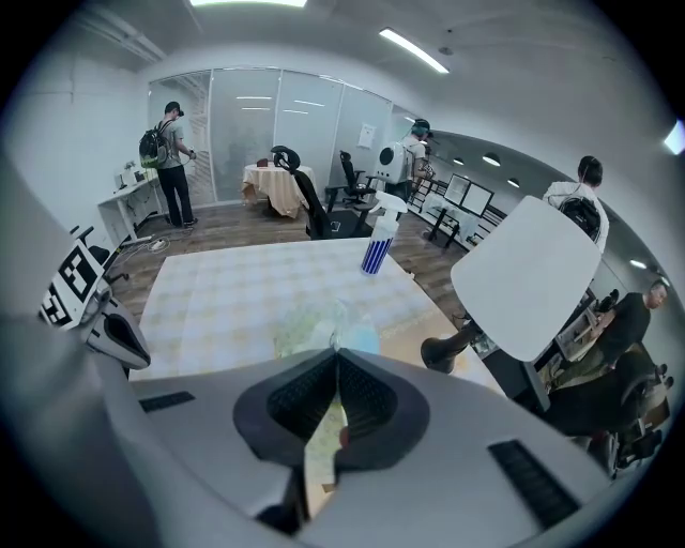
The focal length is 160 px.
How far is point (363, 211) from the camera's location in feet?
4.011

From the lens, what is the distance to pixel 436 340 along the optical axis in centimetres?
33.8

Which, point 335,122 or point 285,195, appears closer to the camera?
point 285,195

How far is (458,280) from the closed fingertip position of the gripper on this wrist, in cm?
23.3

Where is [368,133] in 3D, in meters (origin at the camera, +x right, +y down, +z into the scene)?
(0.581, -2.877, 2.743)

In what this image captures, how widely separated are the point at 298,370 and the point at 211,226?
2738mm

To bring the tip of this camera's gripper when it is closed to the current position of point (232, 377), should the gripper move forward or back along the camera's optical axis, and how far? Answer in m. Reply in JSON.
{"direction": "back", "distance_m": 0.051}

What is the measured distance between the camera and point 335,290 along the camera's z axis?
1.442 ft

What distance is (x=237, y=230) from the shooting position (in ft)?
6.431

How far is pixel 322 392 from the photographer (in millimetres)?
88

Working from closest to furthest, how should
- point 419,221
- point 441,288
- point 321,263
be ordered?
1. point 321,263
2. point 441,288
3. point 419,221

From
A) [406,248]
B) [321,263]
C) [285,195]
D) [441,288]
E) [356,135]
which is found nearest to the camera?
[321,263]

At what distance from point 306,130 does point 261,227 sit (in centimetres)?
196.6

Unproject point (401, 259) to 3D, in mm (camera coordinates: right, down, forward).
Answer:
(829, -160, 2114)

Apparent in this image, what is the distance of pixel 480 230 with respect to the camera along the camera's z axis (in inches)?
99.44

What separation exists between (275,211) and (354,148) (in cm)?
208.3

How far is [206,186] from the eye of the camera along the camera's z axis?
2182 mm

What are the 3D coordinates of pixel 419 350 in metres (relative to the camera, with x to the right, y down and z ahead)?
(0.186, 0.189, 0.342)

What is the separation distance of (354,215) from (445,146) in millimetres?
3728

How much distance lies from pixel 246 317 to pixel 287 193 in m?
2.142

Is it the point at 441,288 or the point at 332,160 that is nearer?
the point at 441,288

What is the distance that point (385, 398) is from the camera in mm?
61

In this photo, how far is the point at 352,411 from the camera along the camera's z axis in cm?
8.5

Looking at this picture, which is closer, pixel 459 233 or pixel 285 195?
pixel 285 195

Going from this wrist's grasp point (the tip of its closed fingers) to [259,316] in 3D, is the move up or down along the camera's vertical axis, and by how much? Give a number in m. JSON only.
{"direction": "down", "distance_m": 0.048}

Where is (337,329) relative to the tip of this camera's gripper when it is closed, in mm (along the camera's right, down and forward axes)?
(5, -9, 11)

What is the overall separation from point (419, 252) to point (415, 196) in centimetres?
231.7
